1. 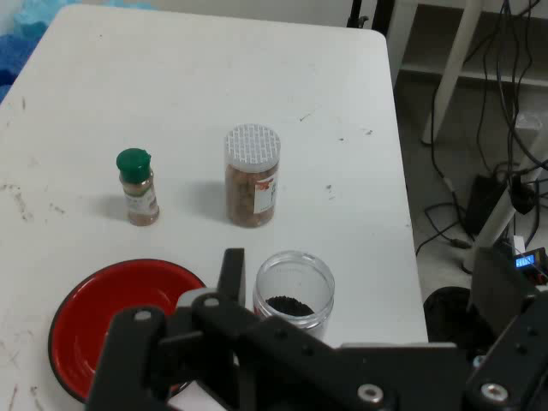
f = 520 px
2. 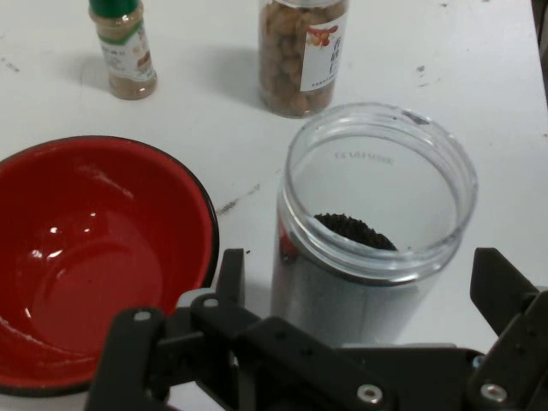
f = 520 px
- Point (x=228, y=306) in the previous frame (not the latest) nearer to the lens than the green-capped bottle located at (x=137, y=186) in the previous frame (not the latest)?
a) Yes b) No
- a
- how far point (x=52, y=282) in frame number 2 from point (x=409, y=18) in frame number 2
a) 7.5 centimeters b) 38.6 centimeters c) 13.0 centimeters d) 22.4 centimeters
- b
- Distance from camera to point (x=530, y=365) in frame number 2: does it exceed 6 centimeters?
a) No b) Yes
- b
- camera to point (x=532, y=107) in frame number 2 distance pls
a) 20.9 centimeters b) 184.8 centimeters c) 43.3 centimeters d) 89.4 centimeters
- c
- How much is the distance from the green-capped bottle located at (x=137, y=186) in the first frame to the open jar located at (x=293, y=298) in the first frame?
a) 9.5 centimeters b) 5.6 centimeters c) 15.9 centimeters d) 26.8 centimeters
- d
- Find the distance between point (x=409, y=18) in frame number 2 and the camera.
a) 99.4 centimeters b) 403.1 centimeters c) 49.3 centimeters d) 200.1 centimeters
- c
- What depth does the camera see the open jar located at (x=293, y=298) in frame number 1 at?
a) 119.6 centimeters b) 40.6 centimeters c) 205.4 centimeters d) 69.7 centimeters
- b
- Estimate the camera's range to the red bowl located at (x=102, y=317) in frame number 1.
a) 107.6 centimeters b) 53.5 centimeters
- b
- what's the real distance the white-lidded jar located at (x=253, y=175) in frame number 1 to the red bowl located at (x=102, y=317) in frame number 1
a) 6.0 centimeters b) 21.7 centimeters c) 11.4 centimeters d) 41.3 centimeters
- b
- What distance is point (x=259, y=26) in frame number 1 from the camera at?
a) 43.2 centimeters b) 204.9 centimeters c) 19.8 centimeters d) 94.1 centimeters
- d
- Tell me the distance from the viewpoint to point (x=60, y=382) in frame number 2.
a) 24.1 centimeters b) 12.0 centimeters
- a
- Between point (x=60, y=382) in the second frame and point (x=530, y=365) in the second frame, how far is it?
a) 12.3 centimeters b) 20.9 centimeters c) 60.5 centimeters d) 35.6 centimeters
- b
